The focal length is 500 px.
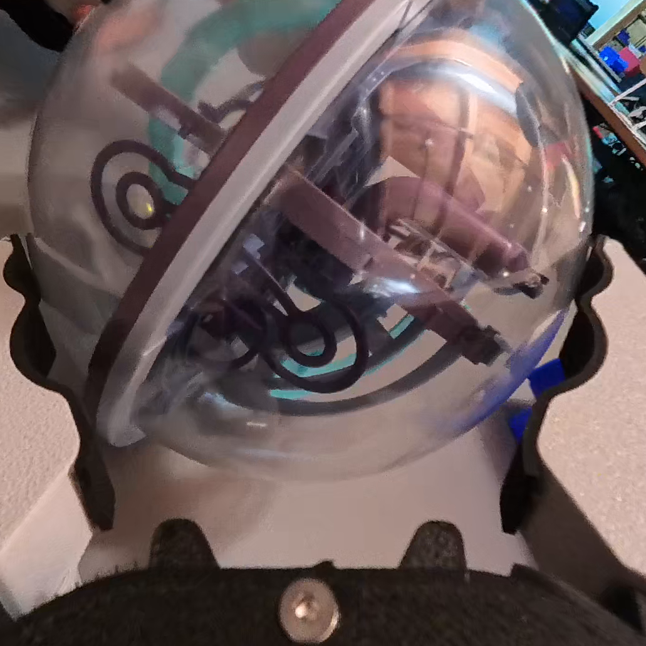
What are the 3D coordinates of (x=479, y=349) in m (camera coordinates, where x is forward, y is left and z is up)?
(0.104, -0.031, -0.004)

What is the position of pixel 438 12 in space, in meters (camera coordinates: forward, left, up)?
(0.089, -0.022, 0.059)

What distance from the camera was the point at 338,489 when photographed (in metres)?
0.22

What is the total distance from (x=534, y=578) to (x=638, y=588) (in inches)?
0.48

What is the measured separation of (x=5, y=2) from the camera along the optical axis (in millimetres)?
185

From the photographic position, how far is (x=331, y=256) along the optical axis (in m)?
0.09

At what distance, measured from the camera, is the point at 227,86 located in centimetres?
8.3

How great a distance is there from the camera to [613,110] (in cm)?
171.9

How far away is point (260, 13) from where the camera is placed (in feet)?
0.28

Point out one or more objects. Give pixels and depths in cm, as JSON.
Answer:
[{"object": "maze ball", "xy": [311, 191], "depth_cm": 8.1}]

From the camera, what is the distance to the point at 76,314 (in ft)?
0.34

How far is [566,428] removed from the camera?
77 millimetres
